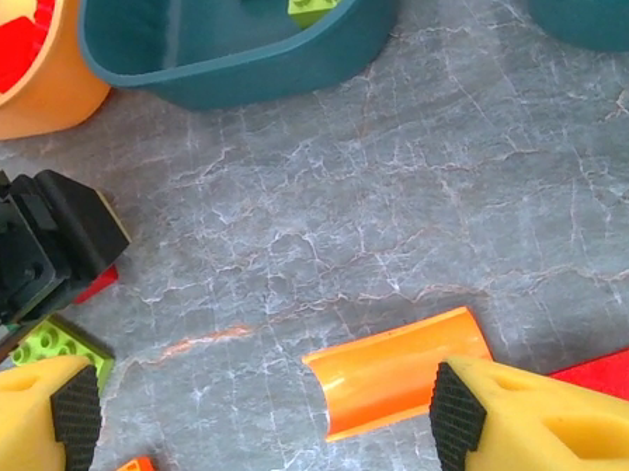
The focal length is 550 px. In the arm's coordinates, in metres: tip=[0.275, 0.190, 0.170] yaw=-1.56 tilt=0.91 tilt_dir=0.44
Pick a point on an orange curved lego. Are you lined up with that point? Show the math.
Orange curved lego: at (398, 369)
Where the gripper would land if lowered straight down: (445, 373)
Offset right in the image ≈ -0.013 m
Offset up in the image ≈ 0.001 m
Image right, in the arm's axes = (cos(yaw), sin(yaw)) = (cos(-1.56), sin(-1.56)) = (0.011, -1.000)
Image up, in the arm's axes = (-sin(yaw), cos(yaw)) = (1.000, 0.011)
Move = offset right × image right + offset up × image up = -0.013 × (0.011, -1.000) + 0.001 × (1.000, 0.011) = (0.001, 0.013) m
New position = tip + move = (0.275, 0.190) + (0.001, 0.013) = (0.276, 0.203) m
Length of the move = √(0.001² + 0.013²) = 0.013 m
Lined up (within 0.02 m)? 0.013 < 0.02, so yes
